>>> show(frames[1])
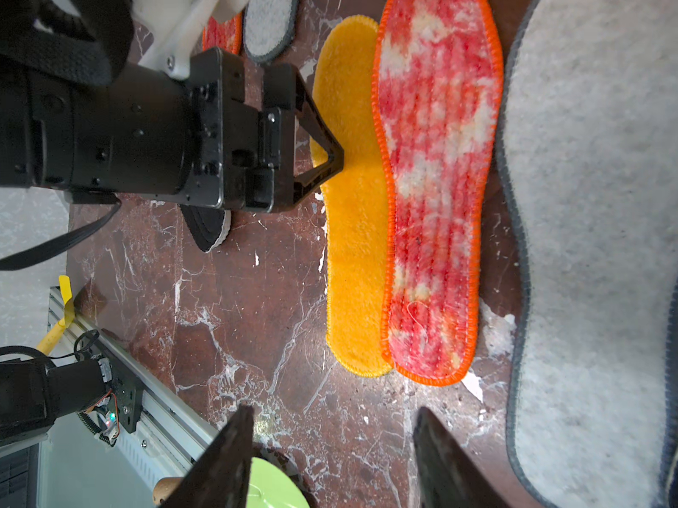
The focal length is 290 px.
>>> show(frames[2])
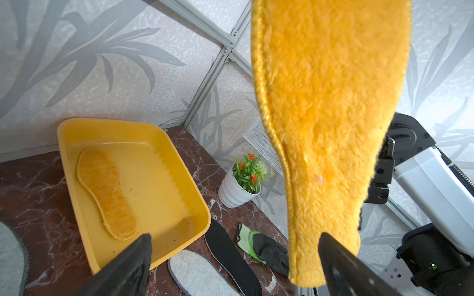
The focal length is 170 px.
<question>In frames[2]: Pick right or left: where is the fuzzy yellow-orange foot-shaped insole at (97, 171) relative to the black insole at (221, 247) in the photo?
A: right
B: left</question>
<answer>B</answer>
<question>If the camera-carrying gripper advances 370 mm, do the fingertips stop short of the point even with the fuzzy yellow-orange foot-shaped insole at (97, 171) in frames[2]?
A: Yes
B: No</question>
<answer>B</answer>
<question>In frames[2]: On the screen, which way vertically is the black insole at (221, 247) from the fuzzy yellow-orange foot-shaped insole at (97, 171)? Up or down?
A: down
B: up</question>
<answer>A</answer>
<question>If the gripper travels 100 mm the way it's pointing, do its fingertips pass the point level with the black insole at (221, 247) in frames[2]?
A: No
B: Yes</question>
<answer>A</answer>
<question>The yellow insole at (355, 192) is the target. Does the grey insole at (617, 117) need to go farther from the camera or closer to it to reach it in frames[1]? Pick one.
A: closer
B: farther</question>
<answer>B</answer>
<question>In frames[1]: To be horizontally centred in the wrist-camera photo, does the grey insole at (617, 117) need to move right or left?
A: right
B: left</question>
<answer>B</answer>
